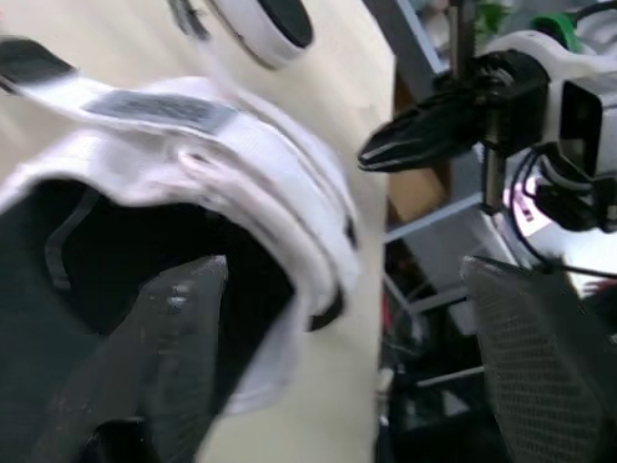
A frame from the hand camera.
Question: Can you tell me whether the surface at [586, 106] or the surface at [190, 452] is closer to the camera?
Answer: The surface at [190, 452]

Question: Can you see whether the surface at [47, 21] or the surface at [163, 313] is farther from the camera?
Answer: The surface at [47, 21]

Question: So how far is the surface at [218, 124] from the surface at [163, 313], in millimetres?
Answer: 89 mm

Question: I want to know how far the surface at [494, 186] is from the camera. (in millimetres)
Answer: 287 mm

